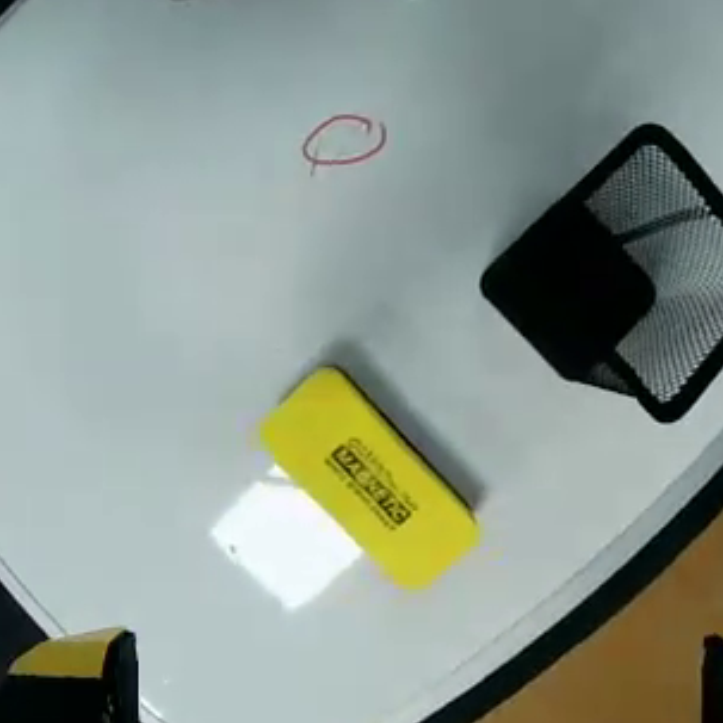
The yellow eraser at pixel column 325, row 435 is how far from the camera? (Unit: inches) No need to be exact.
Roughly 9in from the viewpoint.
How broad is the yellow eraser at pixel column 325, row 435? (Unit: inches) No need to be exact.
Something like 2in.
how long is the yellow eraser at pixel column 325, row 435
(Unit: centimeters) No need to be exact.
It comes to about 11cm.
